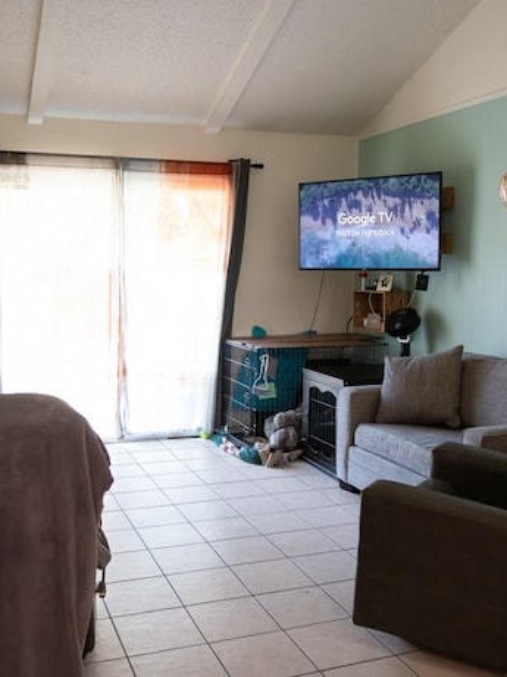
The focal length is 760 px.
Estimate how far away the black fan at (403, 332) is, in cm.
521.1
